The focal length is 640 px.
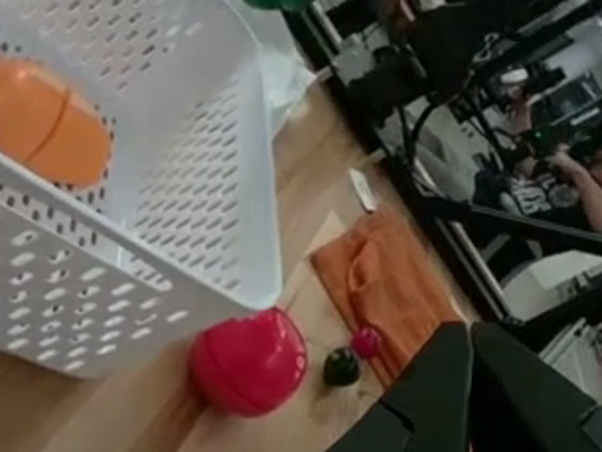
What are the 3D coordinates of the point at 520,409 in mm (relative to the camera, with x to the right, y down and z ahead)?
(25, 21, 70)

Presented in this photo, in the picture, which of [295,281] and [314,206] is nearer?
[295,281]

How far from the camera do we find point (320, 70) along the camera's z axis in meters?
0.742

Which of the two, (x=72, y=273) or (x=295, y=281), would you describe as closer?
(x=72, y=273)

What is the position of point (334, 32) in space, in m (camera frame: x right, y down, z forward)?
(0.044, -0.237, 0.797)

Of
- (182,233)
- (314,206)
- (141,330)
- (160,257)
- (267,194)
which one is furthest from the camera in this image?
(314,206)

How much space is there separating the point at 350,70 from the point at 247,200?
19.93 inches

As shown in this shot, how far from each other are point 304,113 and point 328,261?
0.639ft

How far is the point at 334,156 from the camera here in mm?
646

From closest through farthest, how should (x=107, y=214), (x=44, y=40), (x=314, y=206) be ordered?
1. (x=107, y=214)
2. (x=44, y=40)
3. (x=314, y=206)

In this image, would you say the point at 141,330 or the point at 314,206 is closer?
the point at 141,330

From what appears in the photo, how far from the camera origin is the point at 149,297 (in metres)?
0.213

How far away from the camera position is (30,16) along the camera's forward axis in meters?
0.340

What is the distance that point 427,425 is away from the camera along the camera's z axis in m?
0.067

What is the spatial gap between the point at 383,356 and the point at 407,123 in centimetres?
36.5

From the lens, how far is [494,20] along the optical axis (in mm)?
266

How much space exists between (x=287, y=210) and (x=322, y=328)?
0.328ft

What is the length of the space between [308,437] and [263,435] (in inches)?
1.60

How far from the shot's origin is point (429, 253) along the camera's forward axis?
0.759 meters

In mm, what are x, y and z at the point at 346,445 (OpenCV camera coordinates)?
(5, 22, 65)

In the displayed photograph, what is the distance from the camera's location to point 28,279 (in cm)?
20.6

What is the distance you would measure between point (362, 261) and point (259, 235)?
278 mm

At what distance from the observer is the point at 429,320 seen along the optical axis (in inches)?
23.81
